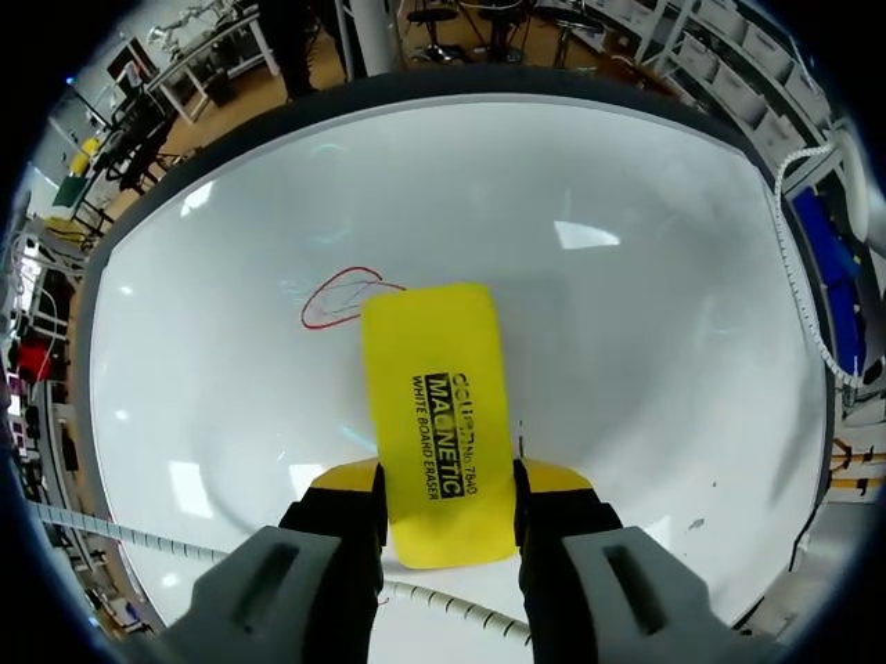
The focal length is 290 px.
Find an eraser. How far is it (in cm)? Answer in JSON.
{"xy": [436, 417], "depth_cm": 9.5}
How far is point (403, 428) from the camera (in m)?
0.095
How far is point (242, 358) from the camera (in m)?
0.131
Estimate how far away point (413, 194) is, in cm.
14.6
